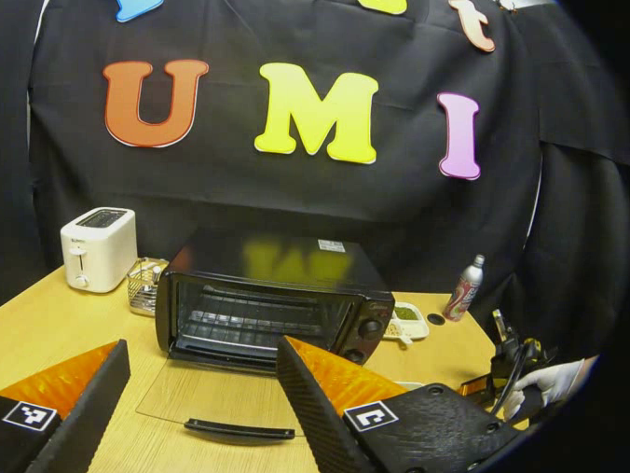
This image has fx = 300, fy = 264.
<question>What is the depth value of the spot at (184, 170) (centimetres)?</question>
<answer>67 centimetres or so.</answer>
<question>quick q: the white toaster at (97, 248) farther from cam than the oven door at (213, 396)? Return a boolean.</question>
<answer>true</answer>
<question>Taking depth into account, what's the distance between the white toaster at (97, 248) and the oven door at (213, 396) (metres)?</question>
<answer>Just about 0.36 metres.</answer>
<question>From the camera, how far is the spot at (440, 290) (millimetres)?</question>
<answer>Roughly 933 millimetres.</answer>
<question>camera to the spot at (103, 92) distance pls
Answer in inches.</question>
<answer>Its depth is about 21 inches.</answer>
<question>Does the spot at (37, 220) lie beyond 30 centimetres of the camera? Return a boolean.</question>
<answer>true</answer>
